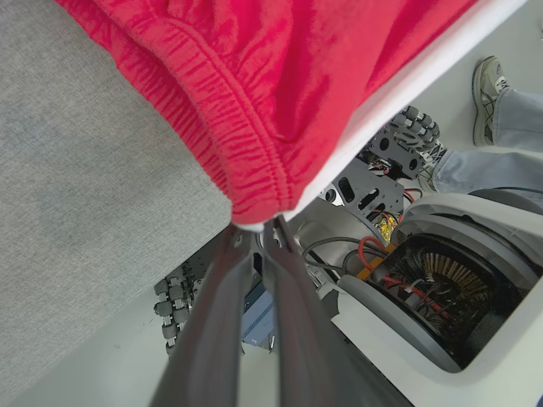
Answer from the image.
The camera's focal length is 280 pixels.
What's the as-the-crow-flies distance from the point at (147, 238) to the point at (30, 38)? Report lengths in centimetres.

The distance is about 13.8 centimetres.

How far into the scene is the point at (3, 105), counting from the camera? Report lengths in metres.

Its depth is about 0.126 metres.

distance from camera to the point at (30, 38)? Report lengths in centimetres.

12.2 centimetres.

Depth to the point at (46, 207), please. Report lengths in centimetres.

15.5 centimetres.

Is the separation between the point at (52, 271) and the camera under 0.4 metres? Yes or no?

Yes.

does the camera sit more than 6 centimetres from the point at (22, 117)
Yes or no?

Yes.

